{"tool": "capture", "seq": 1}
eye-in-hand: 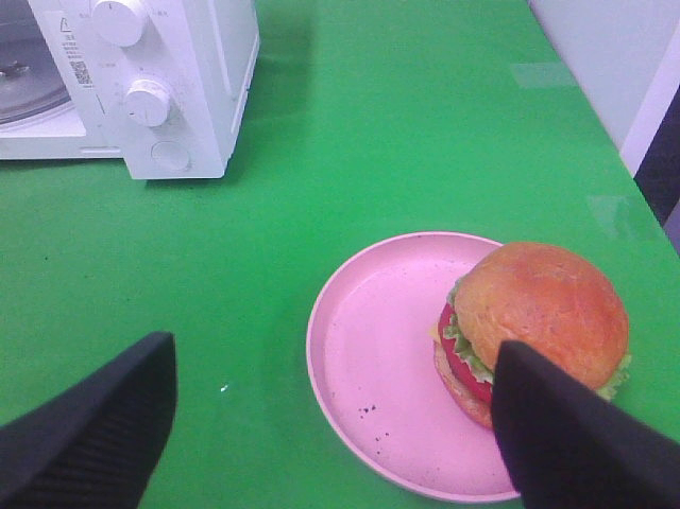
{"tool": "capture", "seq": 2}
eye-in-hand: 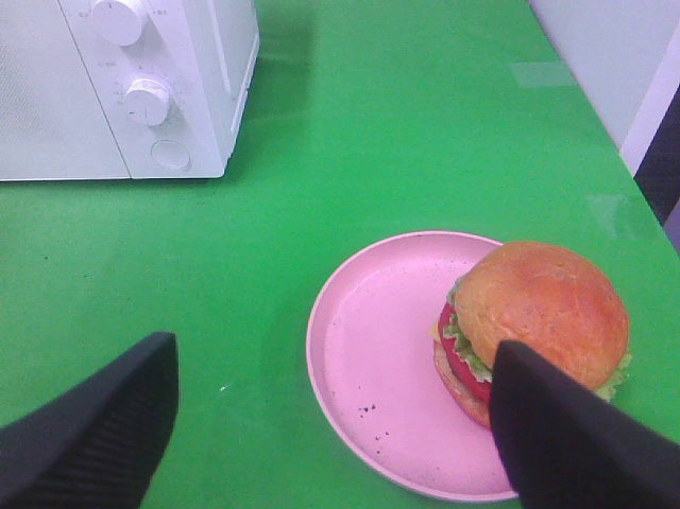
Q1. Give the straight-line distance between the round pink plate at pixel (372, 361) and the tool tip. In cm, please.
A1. Roughly 28.2 centimeters.

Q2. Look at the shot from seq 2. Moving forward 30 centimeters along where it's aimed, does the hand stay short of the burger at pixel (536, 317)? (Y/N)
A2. N

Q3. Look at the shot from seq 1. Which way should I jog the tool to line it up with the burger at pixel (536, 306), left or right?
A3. Right.

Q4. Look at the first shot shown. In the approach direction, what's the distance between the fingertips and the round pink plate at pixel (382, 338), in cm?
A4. About 25.0 centimeters, forward only.

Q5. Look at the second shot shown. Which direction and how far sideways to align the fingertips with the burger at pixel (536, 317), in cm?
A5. That's 11.8 centimeters right.

